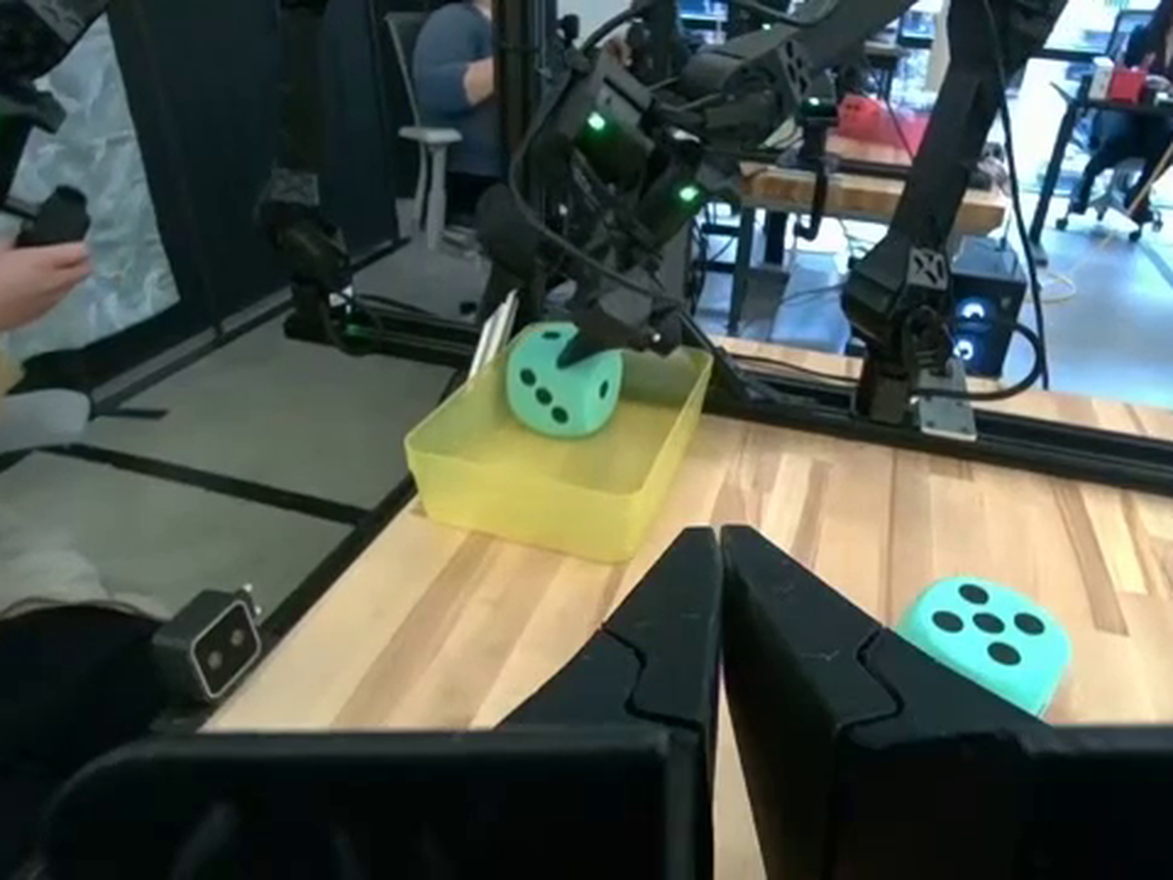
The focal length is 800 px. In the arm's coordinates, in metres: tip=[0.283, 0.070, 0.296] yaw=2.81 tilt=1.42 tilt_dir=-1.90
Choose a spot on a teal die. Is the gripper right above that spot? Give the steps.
Teal die: pixel (981, 627)
Spot straight below the gripper: below the image
Offset right in the image ≈ 0.172 m
Offset up in the image ≈ 0.245 m
Image right, in the arm's axes = (cos(yaw), sin(yaw)) = (cos(2.81), sin(2.81)) = (-0.946, 0.326)
Image up, in the arm's axes = (-sin(yaw), cos(yaw)) = (-0.326, -0.946)
Move = offset right × image right + offset up × image up = 0.172 × (-0.946, 0.326) + 0.245 × (-0.326, -0.946) = (-0.243, -0.176) m
Goal = tip + move = (0.283, 0.070) + (-0.243, -0.176) = (0.040, -0.106) m
Distance to move = √((-0.243)² + (-0.176)²) = 0.300 m
Lined up (within 0.02 m)? 0.300 ≥ 0.02, so no
